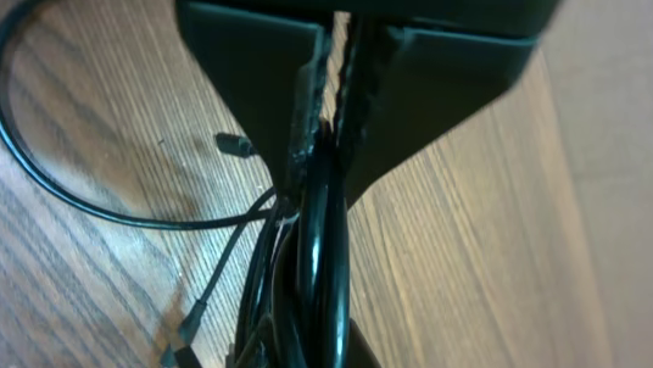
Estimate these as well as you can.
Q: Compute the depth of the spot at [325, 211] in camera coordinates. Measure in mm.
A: 79 mm
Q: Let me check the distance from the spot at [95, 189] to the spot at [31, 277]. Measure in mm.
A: 50 mm
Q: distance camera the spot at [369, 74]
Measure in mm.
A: 58 mm
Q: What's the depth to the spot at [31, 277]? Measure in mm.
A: 183 mm
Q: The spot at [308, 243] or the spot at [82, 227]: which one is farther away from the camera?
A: the spot at [82, 227]
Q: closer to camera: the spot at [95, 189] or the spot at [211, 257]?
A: the spot at [95, 189]
